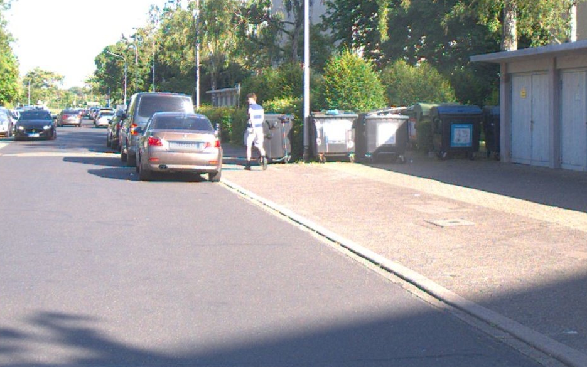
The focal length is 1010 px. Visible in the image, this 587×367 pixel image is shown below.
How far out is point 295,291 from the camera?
897cm

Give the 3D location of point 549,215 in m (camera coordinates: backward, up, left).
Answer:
(-14.43, -0.42, -3.60)

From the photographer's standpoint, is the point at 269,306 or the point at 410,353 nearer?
the point at 410,353

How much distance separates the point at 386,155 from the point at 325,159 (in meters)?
1.84

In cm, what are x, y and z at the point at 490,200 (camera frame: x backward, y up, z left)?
(-1681, -25, -322)

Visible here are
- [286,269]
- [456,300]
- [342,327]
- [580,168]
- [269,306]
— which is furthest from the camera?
[580,168]

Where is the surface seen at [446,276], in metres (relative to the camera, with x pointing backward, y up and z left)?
(-9.97, -0.86, -1.48)

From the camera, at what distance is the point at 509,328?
765cm

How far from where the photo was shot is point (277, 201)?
18018 millimetres

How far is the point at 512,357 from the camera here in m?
6.83

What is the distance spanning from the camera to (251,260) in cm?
1082

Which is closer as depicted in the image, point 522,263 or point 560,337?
point 560,337

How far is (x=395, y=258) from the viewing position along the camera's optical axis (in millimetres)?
11171

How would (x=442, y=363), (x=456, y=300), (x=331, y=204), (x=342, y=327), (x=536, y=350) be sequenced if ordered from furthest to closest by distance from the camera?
1. (x=331, y=204)
2. (x=456, y=300)
3. (x=342, y=327)
4. (x=536, y=350)
5. (x=442, y=363)

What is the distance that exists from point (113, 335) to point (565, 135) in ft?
61.7

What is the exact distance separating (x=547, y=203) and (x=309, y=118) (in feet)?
38.7

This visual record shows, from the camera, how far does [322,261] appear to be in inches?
434

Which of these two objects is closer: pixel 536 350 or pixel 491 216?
pixel 536 350

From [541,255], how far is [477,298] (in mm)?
2251

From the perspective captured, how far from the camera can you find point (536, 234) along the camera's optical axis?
41.1 feet

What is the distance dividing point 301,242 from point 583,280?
389cm

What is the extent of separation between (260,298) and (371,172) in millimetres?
15464

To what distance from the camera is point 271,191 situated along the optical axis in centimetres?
1964
